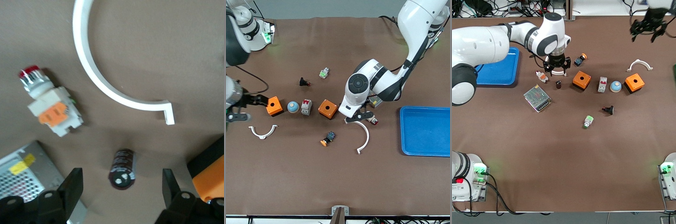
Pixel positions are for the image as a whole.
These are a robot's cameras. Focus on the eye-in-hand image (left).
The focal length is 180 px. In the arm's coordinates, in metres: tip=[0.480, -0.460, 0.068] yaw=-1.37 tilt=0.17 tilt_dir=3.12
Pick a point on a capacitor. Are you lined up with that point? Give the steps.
Capacitor: at (123, 169)
Going straight down, the gripper lands at: (125, 162)
Error right in the image ≈ -0.002 m
Error up in the image ≈ -0.004 m
Image right, in the arm's axes = (cos(yaw), sin(yaw)) = (cos(-1.37), sin(-1.37)) = (0.199, -0.980)
Image up, in the arm's axes = (-sin(yaw), cos(yaw)) = (0.980, 0.199)
Move = error right * image right + error up * image up = -0.002 * (0.199, -0.980) + (-0.004) * (0.980, 0.199) = (-0.004, 0.001) m
Target = tip + move = (0.480, -0.460) + (-0.004, 0.001) = (0.476, -0.459) m
Length of the move = sqrt((-0.004)^2 + 0.001^2) = 0.004 m
Lined up (within 0.02 m)? 0.004 < 0.02, so yes
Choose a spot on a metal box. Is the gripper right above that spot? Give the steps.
Metal box: at (10, 177)
Going straight down, the gripper lands at: (125, 162)
Error right in the image ≈ -0.135 m
Error up in the image ≈ -0.020 m
Image right, in the arm's axes = (cos(yaw), sin(yaw)) = (cos(-1.37), sin(-1.37)) = (0.199, -0.980)
Image up, in the arm's axes = (-sin(yaw), cos(yaw)) = (0.980, 0.199)
Move = error right * image right + error up * image up = -0.135 * (0.199, -0.980) + (-0.020) * (0.980, 0.199) = (-0.046, 0.128) m
Target = tip + move = (0.480, -0.460) + (-0.046, 0.128) = (0.434, -0.332) m
Length of the move = sqrt((-0.046)^2 + 0.128^2) = 0.136 m
Lined up (within 0.02 m)? 0.136 >= 0.02, so no
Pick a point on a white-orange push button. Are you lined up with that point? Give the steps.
White-orange push button: at (54, 107)
Going straight down, the gripper lands at: (125, 162)
Error right in the image ≈ -0.075 m
Error up in the image ≈ 0.062 m
Image right, in the arm's axes = (cos(yaw), sin(yaw)) = (cos(-1.37), sin(-1.37)) = (0.199, -0.980)
Image up, in the arm's axes = (-sin(yaw), cos(yaw)) = (0.980, 0.199)
Move = error right * image right + error up * image up = -0.075 * (0.199, -0.980) + 0.062 * (0.980, 0.199) = (0.046, 0.086) m
Target = tip + move = (0.480, -0.460) + (0.046, 0.086) = (0.526, -0.374) m
Length of the move = sqrt(0.046^2 + 0.086^2) = 0.098 m
Lined up (within 0.02 m)? 0.098 >= 0.02, so no
